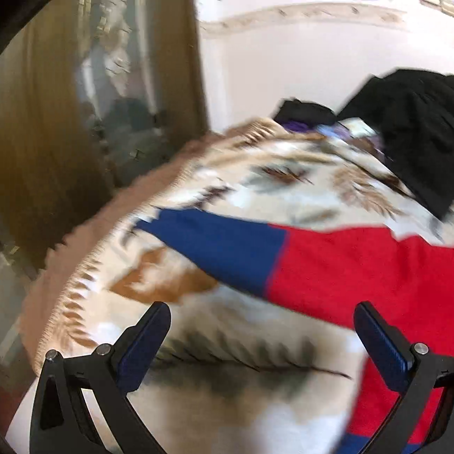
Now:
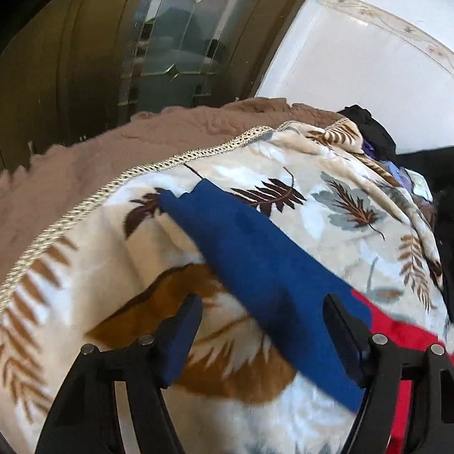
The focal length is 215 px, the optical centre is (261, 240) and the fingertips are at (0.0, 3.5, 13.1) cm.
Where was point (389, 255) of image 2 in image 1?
[320, 191]
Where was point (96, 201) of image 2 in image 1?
[105, 239]
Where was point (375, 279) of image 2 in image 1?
[303, 211]
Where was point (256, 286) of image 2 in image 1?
[192, 248]
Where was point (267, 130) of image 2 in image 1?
[198, 161]
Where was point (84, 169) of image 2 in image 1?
[96, 228]
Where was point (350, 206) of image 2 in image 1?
[276, 176]
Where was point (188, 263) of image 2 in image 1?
[155, 248]
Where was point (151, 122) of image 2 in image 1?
[127, 191]
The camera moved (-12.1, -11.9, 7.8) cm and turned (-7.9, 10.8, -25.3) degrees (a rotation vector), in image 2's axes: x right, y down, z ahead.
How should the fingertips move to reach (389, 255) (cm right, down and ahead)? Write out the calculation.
Match in image 1: (320, 191)
Lens distortion: too large to triangulate
Depth ≈ 28.4 cm
Right of the camera ≈ 19.4 cm
Down from the camera ≈ 2.1 cm
From the fingertips = (right, down, depth) - fingertips = (19.4, 2.1, 28.4) - (0.0, 3.5, 13.1) = (19.4, -1.4, 15.3) cm
If I closed now, would that point be between the fingertips? no
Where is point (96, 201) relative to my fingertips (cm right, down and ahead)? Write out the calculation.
Match in image 1: (105, 239)
Lens distortion: too large to triangulate
Depth ≈ 14.6 cm
Right of the camera ≈ -14.6 cm
Down from the camera ≈ -3.5 cm
From the fingertips = (right, down, depth) - fingertips = (-14.6, -3.5, 14.6) - (0.0, 3.5, 13.1) = (-14.6, -7.0, 1.5) cm
If I closed now, would that point be between the fingertips? no
